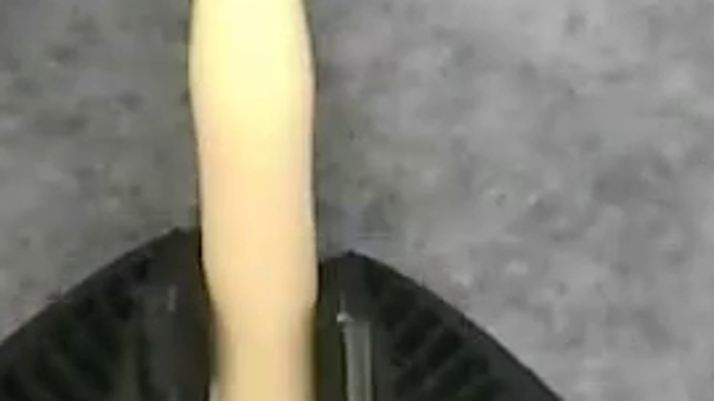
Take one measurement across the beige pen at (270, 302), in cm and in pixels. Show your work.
Actual size: about 1.0 cm
Edges: (211, 304), (317, 301)
Apparent size = sqrt((317 - 211)^2 + (304 - 301)^2) = 106 px
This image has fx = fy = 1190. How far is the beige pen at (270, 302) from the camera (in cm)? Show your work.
Depth = focal length * actual size / apparent size = 1190 * 1.0 / 106 = 11.2 cm
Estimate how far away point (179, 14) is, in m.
0.114
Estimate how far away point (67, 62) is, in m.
0.115
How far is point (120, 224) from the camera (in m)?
0.121
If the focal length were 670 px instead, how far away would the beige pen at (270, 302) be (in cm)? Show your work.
Depth = focal length * actual size / apparent size = 670 * 1.0 / 106 = 6.3 cm
